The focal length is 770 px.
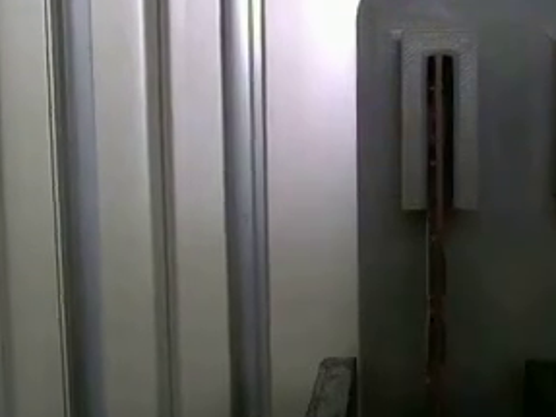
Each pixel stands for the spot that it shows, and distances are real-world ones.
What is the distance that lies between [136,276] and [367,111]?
0.07m

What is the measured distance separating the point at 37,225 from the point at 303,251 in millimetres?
61

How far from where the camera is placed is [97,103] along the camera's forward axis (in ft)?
0.59

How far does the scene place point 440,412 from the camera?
6.64 inches

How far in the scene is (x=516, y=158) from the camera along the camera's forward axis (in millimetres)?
160

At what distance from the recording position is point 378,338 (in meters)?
0.17

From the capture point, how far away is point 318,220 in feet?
0.58

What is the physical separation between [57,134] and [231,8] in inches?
1.93

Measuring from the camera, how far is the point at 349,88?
17.1 centimetres

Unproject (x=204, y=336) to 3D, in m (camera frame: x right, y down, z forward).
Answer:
(-0.017, 0.030, 0.184)

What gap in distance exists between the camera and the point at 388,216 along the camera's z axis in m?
0.17

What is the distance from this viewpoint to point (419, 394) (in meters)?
0.17

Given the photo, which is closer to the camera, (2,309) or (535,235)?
(535,235)

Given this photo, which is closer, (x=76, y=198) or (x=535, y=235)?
(x=535, y=235)

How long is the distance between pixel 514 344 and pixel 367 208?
0.04 m

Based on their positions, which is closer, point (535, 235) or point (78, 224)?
point (535, 235)

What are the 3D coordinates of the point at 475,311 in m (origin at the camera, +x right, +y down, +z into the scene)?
(0.044, 0.023, 0.166)

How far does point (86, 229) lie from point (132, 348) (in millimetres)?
30

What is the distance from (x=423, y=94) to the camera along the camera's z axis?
150mm

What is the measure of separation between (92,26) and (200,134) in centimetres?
3.4

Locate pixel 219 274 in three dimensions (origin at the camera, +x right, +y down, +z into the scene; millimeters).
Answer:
(-13, 15, 182)
